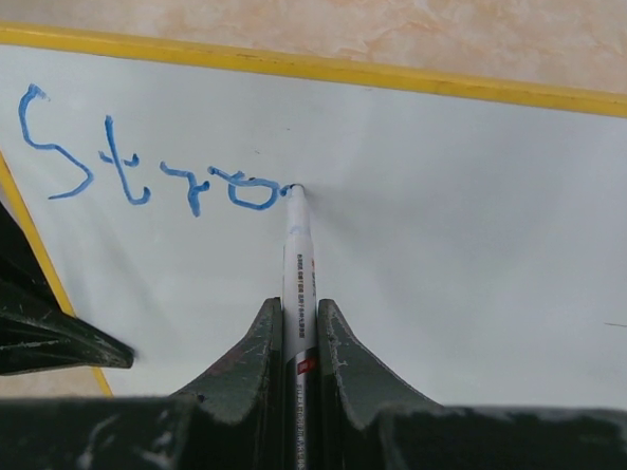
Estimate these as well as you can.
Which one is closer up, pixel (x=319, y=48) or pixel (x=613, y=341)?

pixel (x=613, y=341)

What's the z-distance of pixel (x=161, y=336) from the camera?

10.1 inches

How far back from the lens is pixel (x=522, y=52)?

15.1 inches

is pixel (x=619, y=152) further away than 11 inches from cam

no

